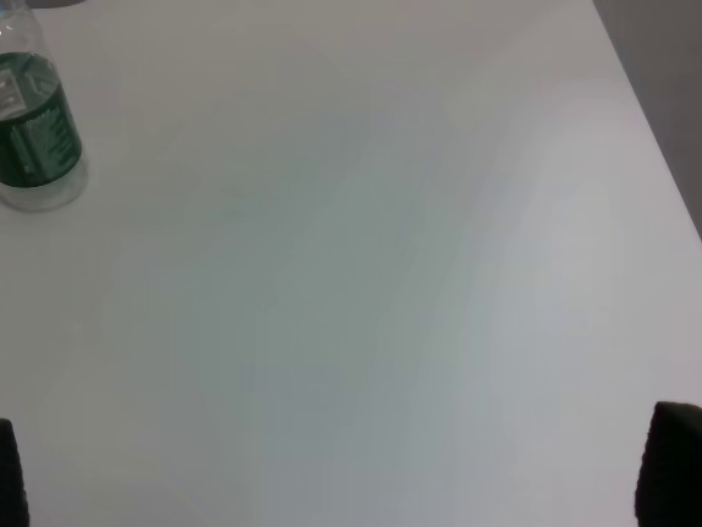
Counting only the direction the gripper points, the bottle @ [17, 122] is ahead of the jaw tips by 292 millimeters.
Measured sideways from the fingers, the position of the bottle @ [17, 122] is 147 millimeters left.
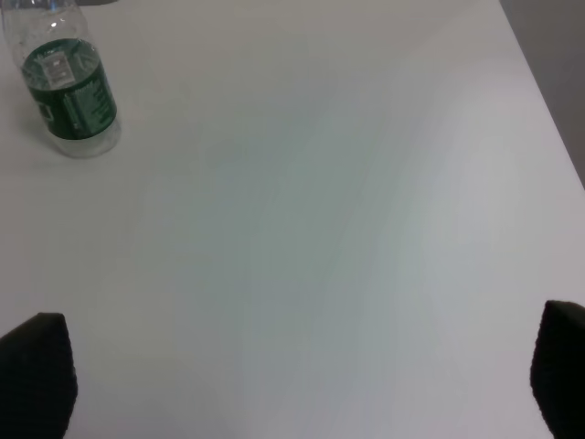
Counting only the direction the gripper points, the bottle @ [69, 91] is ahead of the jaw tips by 292 millimeters.
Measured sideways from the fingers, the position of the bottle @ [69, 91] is 147 millimeters left.
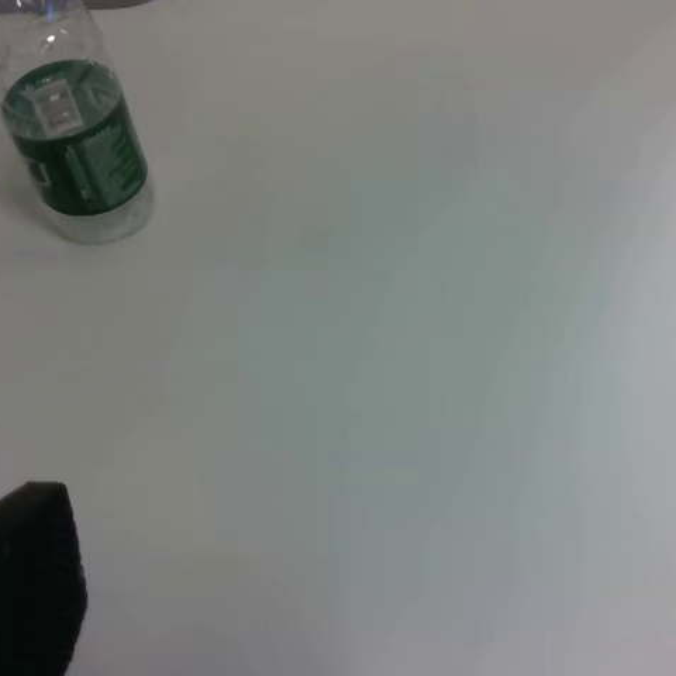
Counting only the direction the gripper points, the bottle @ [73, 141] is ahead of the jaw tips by 292 millimeters.
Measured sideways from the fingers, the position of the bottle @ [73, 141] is 147 millimeters left.
